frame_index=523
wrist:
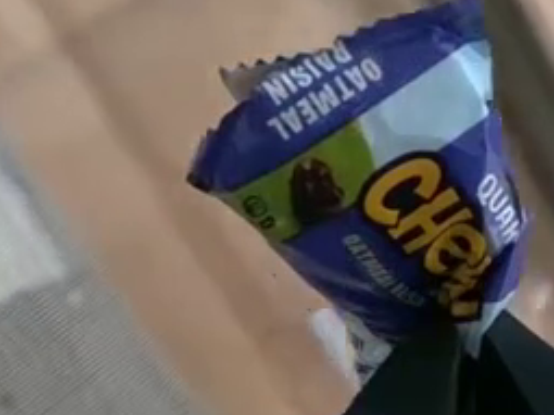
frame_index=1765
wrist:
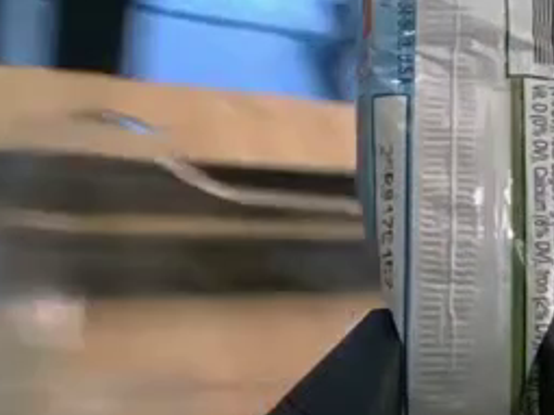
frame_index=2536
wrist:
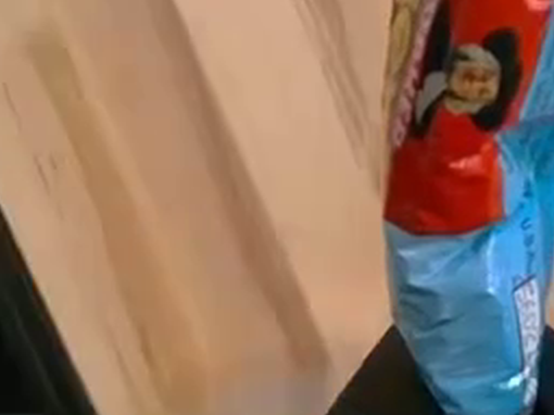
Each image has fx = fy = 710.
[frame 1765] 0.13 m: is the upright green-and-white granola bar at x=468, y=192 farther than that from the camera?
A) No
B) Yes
A
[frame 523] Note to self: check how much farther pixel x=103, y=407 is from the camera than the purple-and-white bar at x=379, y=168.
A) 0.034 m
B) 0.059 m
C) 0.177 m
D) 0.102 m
D
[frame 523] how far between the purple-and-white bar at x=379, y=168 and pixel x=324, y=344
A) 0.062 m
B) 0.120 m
B
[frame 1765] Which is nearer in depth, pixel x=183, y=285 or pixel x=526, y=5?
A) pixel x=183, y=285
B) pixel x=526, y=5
B
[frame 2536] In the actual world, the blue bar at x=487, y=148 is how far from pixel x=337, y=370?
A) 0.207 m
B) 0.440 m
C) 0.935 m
A
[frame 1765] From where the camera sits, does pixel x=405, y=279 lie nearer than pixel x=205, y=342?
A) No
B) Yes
B
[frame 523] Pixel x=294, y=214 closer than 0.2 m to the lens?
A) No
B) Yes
B
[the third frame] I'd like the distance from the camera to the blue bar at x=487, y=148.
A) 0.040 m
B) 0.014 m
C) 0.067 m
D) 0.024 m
C
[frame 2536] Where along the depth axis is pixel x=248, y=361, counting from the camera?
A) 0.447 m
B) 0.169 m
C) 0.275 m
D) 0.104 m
C
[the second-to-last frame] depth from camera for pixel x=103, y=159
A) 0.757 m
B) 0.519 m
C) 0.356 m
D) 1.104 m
C
